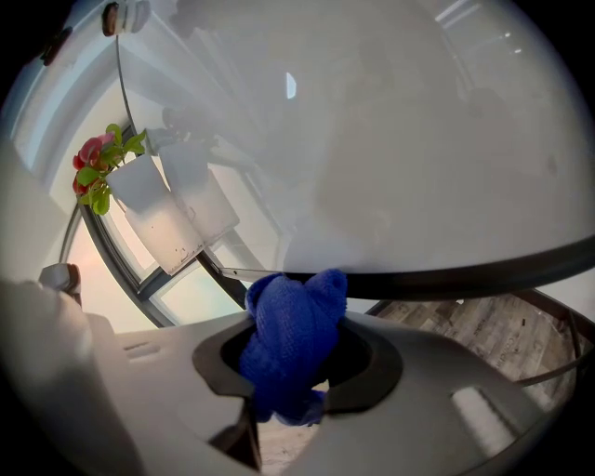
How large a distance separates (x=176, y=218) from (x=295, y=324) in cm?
20.0

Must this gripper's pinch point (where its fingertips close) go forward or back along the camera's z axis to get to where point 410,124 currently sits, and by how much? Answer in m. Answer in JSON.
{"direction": "back", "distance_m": 0.075}

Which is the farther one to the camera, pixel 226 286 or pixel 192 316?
pixel 192 316

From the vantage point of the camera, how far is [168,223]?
0.485 feet

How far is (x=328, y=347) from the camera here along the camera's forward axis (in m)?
0.069

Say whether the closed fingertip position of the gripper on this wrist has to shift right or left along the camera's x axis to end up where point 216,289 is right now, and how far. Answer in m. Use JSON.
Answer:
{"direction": "left", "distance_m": 0.495}

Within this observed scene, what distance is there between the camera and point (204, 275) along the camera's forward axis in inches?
27.71

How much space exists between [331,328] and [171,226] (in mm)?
215

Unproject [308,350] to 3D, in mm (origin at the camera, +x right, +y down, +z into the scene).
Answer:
(5, 59, 62)

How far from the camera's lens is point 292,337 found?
0.061 metres

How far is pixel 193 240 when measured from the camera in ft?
0.544

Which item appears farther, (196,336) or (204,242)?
(204,242)

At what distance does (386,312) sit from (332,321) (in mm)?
930

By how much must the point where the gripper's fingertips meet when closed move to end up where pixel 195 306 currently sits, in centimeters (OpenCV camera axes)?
(-63.6, 38.2, 60.4)

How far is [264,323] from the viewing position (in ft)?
0.220

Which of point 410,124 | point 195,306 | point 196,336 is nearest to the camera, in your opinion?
point 410,124

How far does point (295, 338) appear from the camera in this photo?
2.39 inches

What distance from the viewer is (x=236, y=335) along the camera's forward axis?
61 mm

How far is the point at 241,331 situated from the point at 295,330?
29 millimetres

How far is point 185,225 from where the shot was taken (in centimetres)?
16.2

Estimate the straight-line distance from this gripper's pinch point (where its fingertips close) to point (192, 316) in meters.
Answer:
1.019

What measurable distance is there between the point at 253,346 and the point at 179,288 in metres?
0.913

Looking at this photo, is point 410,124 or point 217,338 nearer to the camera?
point 410,124

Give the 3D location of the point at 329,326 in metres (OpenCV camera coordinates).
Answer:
(0.018, 0.052, 0.072)

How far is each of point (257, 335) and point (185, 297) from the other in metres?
0.938

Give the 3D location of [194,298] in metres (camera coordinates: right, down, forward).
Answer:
(-0.631, 0.378, 0.699)

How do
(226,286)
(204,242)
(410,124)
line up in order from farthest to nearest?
(226,286)
(204,242)
(410,124)
